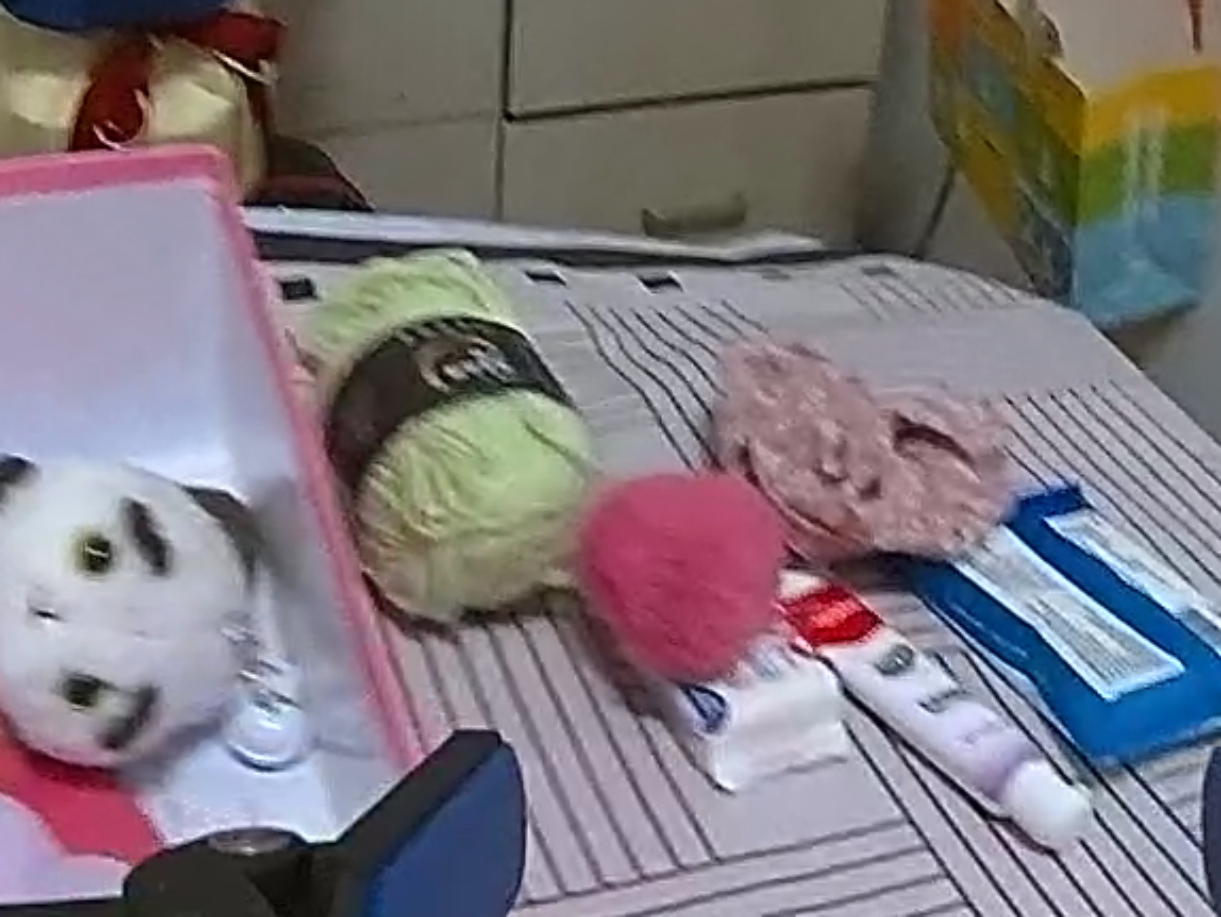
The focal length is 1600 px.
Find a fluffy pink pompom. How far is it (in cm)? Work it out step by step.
Position in the image: (681, 552)
Edges: (680, 473), (680, 679)
Size in the image = 679 - 473 = 206 px
Actual size ≈ 5.7 cm
Distance = focal length · actual size / size in the image = 1600 · 5.7 / 206 = 44.3 cm
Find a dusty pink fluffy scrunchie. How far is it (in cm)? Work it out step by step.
Position in the image: (871, 475)
Edges: (713, 423), (1004, 512)
Size in the image = √((1004 - 713)² + (512 - 423)²) = 304 px
Actual size ≈ 9.7 cm
Distance = focal length · actual size / size in the image = 1600 · 9.7 / 304 = 51.1 cm
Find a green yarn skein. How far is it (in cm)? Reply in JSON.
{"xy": [469, 505], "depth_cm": 42.5}
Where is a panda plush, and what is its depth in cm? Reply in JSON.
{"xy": [113, 581], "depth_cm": 34.2}
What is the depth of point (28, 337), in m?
0.45
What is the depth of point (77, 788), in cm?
35.7
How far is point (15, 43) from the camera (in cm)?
84.2
